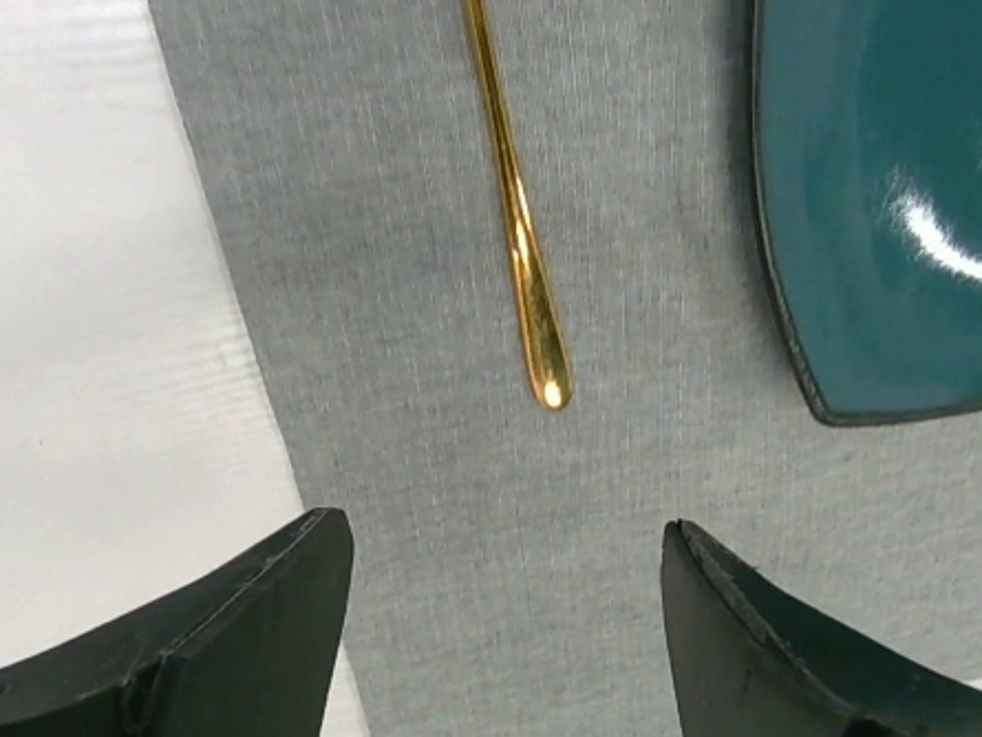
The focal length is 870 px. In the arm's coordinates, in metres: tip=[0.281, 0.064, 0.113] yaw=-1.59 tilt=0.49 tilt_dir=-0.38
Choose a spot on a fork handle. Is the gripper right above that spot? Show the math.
Fork handle: pixel (513, 188)
Going straight down, the gripper lands at: (451, 348)
Error right in the picture ~ 0.018 m
Error up in the picture ~ 0.043 m
Picture right, in the arm's axes = (cos(yaw), sin(yaw)) = (cos(-1.59), sin(-1.59)) = (-0.019, -1.000)
Picture up, in the arm's axes = (-sin(yaw), cos(yaw)) = (1.000, -0.019)
Move = error right * picture right + error up * picture up = 0.018 * (-0.019, -1.000) + 0.043 * (1.000, -0.019) = (0.043, -0.019) m
New position = tip + move = (0.281, 0.064) + (0.043, -0.019) = (0.324, 0.045) m
Distance to move = sqrt(0.043**2 + (-0.019)**2) = 0.047 m
Lined up (within 0.02 m)? 0.047 >= 0.02, so no
